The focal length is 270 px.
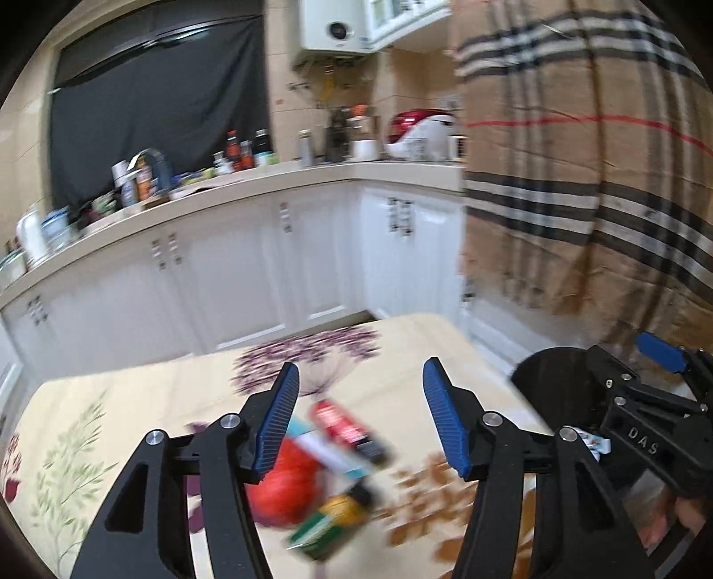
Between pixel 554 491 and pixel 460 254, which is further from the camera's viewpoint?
pixel 460 254

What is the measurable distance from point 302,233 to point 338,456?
958 mm

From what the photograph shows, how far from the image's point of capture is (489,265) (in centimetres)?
53.4

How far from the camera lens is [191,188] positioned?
1.149 m

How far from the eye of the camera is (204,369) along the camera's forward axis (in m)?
0.286

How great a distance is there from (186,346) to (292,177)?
0.812m

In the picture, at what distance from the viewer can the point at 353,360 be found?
0.289m

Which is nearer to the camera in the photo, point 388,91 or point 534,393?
point 534,393

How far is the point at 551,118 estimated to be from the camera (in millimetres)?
281

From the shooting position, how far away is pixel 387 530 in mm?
135

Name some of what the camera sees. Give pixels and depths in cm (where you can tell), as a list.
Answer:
- table (134, 401)
- red crumpled bag (290, 486): 13.7 cm
- green-and-yellow can (330, 526): 12.6 cm
- red tube (343, 423): 19.9 cm
- white-and-teal tube (330, 454): 18.2 cm
- cluttered counter (201, 187)

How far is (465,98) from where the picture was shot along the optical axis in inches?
16.92

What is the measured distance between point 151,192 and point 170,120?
16.58 inches

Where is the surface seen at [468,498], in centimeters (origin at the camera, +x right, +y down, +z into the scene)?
(7.7, 14.3, 14.7)

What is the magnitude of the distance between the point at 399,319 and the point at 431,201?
0.495 meters

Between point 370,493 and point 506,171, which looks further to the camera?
point 506,171

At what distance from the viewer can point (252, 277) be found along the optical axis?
3.340 ft

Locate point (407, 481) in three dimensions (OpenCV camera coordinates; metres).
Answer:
(0.034, 0.135, 0.168)
